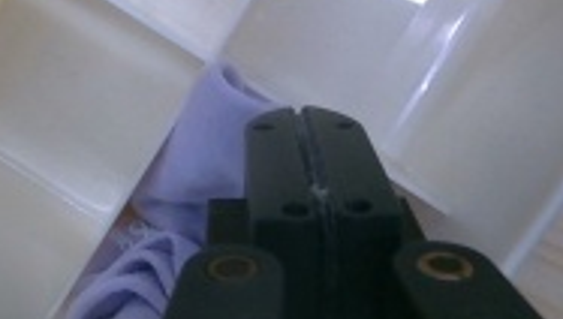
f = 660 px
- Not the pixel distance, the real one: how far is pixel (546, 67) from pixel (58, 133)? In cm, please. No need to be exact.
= 12
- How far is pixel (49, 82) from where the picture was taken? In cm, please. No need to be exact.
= 18
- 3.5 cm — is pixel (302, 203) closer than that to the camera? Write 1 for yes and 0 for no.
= 0
